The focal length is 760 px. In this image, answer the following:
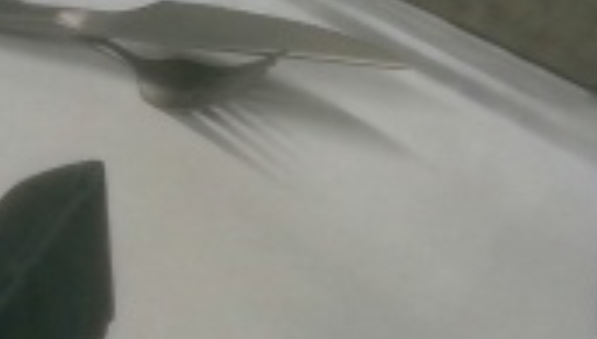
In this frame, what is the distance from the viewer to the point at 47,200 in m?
0.085

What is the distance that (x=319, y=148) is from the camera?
9.34 inches

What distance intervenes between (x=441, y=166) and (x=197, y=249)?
77 mm

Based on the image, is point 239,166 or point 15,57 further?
point 15,57

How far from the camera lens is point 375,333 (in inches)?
7.70

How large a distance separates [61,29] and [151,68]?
0.043 metres

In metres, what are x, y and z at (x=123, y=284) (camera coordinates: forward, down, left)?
(0.211, 0.032, 0.049)

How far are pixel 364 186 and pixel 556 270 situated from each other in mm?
58

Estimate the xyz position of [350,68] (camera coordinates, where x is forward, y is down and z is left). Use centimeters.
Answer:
(25.9, -3.5, -1.8)

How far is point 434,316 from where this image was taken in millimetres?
198

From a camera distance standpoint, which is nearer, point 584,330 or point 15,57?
point 584,330

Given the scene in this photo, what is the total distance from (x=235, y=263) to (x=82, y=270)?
0.127 m

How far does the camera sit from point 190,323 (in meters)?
0.201

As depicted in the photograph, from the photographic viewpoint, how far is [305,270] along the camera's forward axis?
0.687 feet

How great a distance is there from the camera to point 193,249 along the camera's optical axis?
0.710ft

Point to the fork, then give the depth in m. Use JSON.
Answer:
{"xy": [204, 68], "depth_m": 0.264}

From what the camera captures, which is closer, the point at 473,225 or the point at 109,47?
the point at 473,225

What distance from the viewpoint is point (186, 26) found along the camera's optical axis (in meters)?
0.253
